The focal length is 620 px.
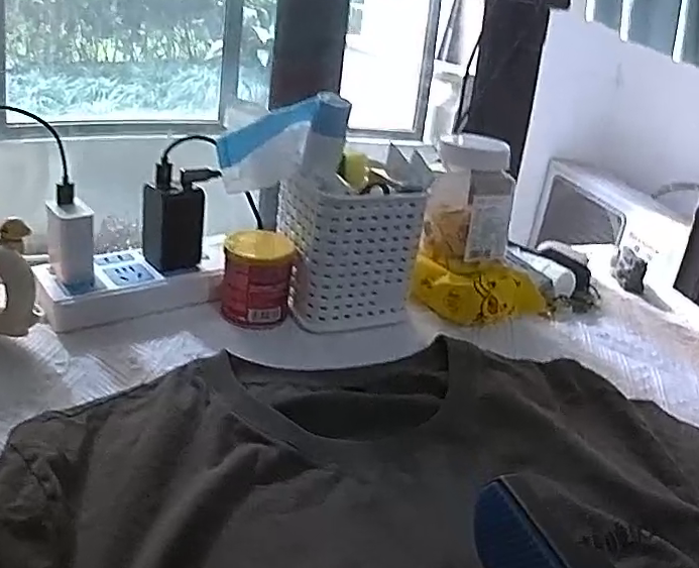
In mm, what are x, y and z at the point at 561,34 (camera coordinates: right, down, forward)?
(885, -973, 2241)

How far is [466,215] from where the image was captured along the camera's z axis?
52.7 cm

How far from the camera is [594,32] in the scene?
2.31 meters

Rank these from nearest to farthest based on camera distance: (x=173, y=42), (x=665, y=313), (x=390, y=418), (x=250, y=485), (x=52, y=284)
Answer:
(x=250, y=485)
(x=390, y=418)
(x=52, y=284)
(x=665, y=313)
(x=173, y=42)

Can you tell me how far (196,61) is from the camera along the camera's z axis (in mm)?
1842

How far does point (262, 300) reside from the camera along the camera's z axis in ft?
1.55

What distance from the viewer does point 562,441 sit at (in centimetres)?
38.8

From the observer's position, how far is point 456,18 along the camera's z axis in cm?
225.2

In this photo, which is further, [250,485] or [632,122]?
[632,122]

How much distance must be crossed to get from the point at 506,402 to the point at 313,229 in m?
0.19

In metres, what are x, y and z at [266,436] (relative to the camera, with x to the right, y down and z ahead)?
(-0.047, 0.089, 0.352)

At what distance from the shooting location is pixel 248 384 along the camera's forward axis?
39.7 cm

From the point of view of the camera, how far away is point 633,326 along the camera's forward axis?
0.58 metres

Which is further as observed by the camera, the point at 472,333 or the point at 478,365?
the point at 472,333

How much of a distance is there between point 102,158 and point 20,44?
17.67 inches

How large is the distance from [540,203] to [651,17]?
3.619 feet

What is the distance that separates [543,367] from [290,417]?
213 millimetres

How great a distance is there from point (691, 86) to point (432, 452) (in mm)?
2353

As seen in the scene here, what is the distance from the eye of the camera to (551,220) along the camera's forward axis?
2502 millimetres

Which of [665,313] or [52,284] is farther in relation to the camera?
[665,313]

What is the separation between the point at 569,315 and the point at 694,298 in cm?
68.5

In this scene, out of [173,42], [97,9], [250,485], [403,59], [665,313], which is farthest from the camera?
[403,59]

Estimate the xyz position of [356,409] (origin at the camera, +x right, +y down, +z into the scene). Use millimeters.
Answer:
(6, 79, 391)
